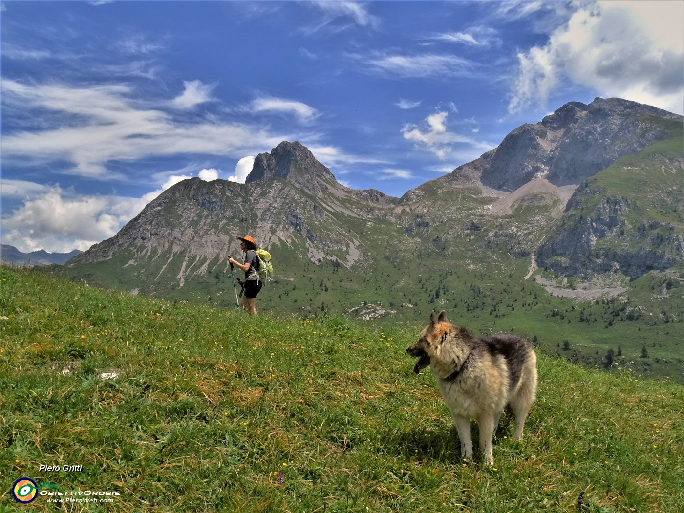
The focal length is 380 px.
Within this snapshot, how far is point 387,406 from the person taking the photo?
9203 millimetres

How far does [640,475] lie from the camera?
7355 millimetres

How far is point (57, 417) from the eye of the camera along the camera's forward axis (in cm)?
650

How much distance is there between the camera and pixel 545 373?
42.4 ft

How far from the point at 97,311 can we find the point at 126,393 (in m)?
4.70

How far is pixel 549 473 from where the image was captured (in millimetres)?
6969

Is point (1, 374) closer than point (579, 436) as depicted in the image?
Yes

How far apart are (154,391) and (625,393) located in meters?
14.9

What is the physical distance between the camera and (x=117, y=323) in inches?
422

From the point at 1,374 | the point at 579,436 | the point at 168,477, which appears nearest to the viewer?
the point at 168,477

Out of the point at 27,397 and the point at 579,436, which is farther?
the point at 579,436

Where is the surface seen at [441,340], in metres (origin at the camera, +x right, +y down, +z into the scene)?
(2.00, 1.69, 7.59)

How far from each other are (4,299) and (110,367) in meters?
5.10

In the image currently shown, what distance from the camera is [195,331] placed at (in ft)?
37.3

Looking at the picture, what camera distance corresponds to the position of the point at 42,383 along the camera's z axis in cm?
709

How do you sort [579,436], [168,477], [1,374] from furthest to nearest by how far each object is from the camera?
[579,436], [1,374], [168,477]

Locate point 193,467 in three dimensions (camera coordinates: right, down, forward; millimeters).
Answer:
(-2409, 3425, 6121)

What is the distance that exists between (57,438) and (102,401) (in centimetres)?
118

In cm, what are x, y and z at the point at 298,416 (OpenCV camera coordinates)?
(-93, 342, 809)

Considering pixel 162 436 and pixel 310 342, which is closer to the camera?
pixel 162 436

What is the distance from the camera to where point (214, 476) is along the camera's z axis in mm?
6113

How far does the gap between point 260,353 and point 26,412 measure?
5.13 m

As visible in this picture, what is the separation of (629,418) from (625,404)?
1.67 meters
